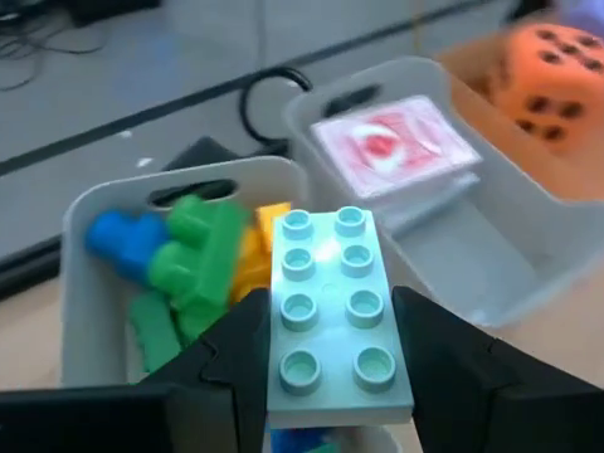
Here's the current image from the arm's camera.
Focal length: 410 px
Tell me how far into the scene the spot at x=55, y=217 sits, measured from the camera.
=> About 1.309 meters.
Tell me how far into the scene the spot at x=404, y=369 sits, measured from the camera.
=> About 0.091 meters.
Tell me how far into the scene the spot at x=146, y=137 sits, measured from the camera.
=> About 1.537 meters.
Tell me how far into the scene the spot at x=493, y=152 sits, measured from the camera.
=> About 0.306 meters.
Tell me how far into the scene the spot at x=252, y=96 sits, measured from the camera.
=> About 1.667 meters.
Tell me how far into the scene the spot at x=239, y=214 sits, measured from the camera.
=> About 0.241 meters.
